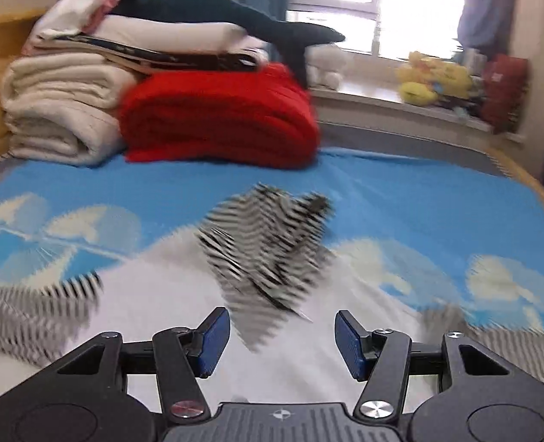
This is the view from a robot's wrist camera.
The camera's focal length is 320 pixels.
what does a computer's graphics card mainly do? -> renders images for the display
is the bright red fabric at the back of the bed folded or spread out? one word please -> folded
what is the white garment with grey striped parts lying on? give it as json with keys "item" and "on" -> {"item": "white garment with grey striped parts", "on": "blue and cream patterned bed cover"}
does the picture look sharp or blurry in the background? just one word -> blurry
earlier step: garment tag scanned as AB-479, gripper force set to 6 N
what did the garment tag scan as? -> the garment tag scanned as AB-479.
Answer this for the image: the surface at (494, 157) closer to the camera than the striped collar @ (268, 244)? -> No
